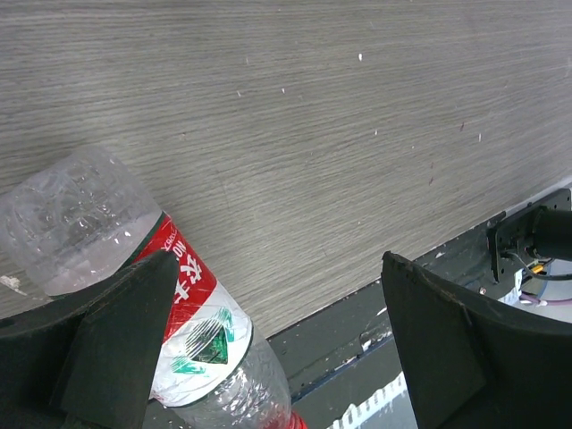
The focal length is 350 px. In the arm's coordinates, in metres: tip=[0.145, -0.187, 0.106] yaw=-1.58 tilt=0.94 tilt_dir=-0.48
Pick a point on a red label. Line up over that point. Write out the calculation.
Red label: pixel (183, 303)
Where the gripper would land: (204, 235)
Gap right in the picture ≈ -0.031 m
Gap up in the picture ≈ -0.024 m
Picture right, in the arm's axes = (cos(yaw), sin(yaw)) = (cos(-1.58), sin(-1.58)) = (-0.009, -1.000)
Picture up, in the arm's axes = (-sin(yaw), cos(yaw)) = (1.000, -0.009)
Move = gap right * picture right + gap up * picture up = -0.031 * (-0.009, -1.000) + (-0.024) * (1.000, -0.009) = (-0.024, 0.031) m
New position = tip + move = (0.145, -0.187) + (-0.024, 0.031) = (0.121, -0.156) m
Length of the move = sqrt((-0.024)^2 + 0.031^2) = 0.039 m
Lined up already (within 0.02 m)? 0.039 >= 0.02, so no
